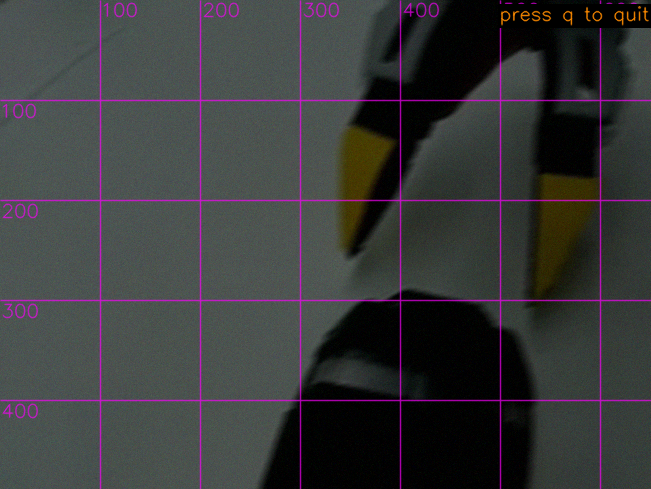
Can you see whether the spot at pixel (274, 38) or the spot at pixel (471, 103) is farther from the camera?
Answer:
The spot at pixel (274, 38)
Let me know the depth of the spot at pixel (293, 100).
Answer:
305 millimeters
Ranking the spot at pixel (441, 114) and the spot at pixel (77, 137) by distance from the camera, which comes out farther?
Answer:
The spot at pixel (77, 137)
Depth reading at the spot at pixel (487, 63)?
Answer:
200 millimeters
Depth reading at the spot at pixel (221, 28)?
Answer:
413 millimeters
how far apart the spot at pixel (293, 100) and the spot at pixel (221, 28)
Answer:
169 millimeters
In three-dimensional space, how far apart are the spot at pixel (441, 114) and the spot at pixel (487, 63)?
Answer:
36 millimeters
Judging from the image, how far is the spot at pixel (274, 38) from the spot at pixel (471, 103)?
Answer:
178 millimeters
